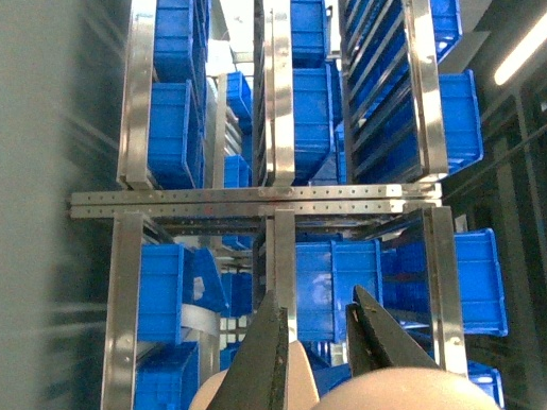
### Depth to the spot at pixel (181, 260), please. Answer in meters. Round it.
Roughly 1.60 m.

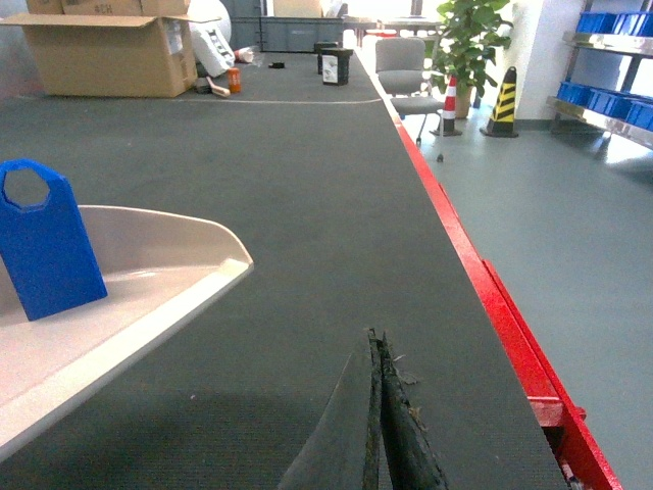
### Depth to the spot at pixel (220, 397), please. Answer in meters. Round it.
Roughly 0.34 m.

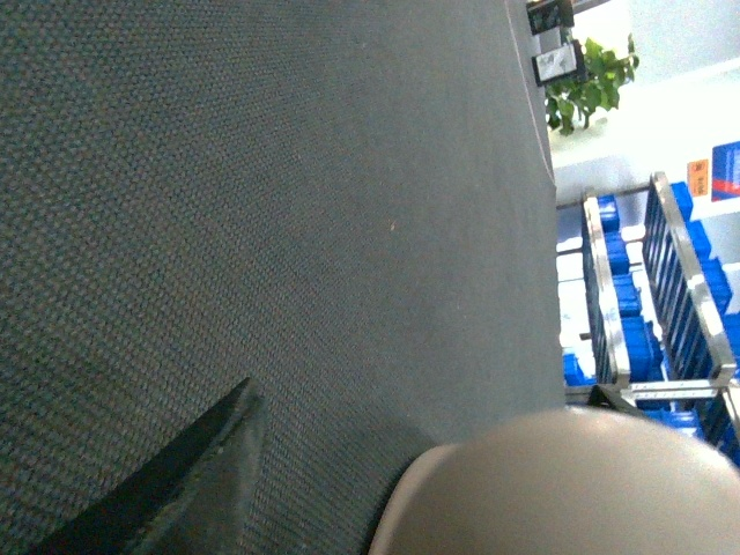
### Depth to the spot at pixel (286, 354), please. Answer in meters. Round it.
Roughly 0.15 m.

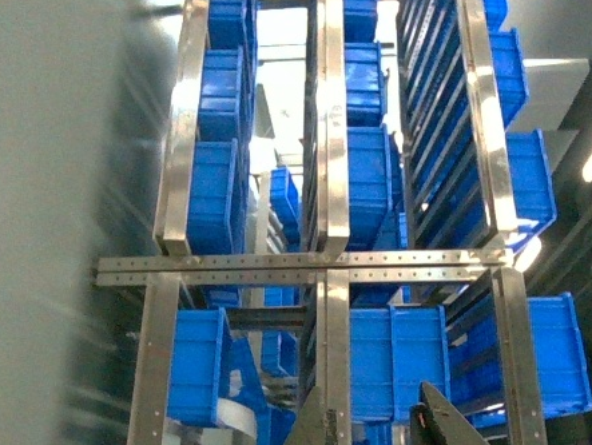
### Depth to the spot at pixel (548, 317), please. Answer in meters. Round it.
Roughly 1.59 m.

